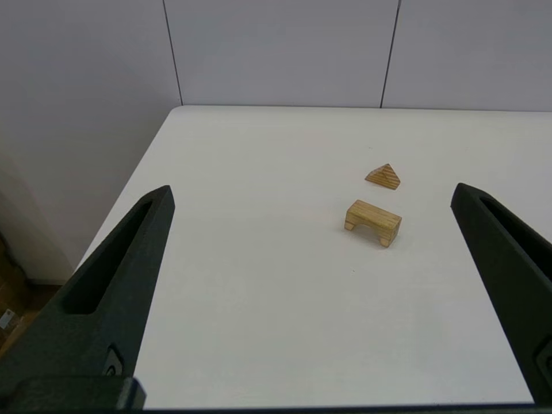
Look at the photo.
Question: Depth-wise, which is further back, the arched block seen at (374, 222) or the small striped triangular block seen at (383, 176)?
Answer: The small striped triangular block.

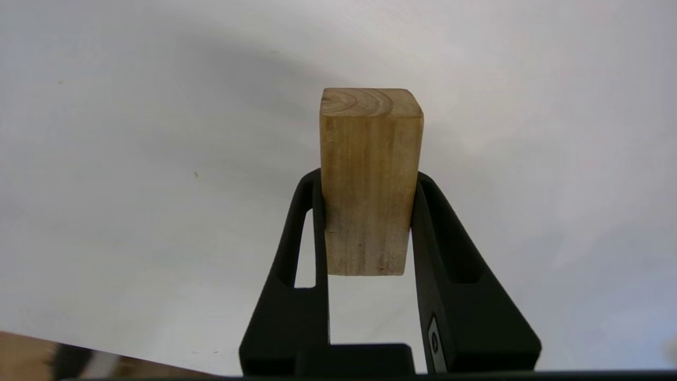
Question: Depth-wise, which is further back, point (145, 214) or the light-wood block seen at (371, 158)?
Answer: Point (145, 214).

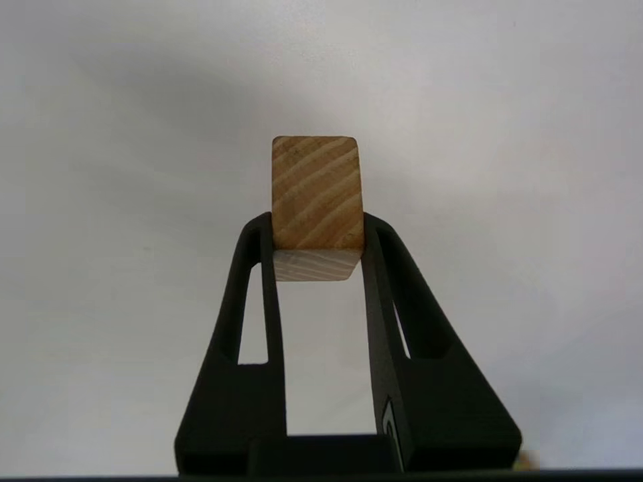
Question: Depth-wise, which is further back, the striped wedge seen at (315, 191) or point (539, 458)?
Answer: Point (539, 458).

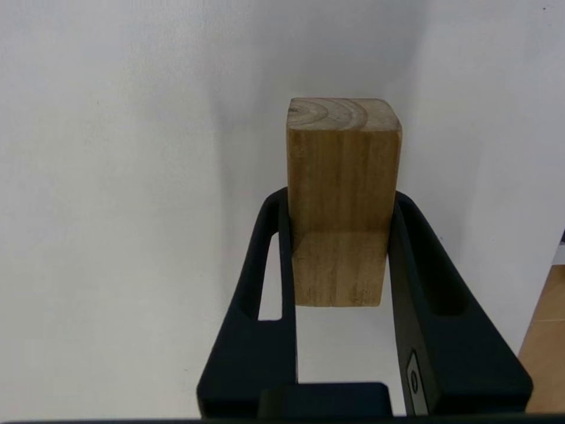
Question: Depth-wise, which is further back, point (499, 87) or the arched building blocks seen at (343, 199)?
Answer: Point (499, 87).

